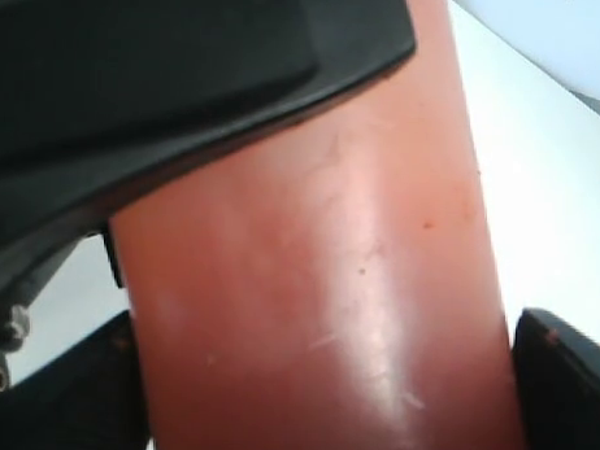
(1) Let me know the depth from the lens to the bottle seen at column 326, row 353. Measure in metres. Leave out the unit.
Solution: 0.09
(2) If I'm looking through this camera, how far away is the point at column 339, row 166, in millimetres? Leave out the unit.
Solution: 87
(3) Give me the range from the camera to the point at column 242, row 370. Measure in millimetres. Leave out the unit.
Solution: 87
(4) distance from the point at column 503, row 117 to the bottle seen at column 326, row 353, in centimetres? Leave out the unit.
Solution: 40
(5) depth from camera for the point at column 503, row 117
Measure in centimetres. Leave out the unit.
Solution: 45
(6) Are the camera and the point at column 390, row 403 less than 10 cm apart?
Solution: yes
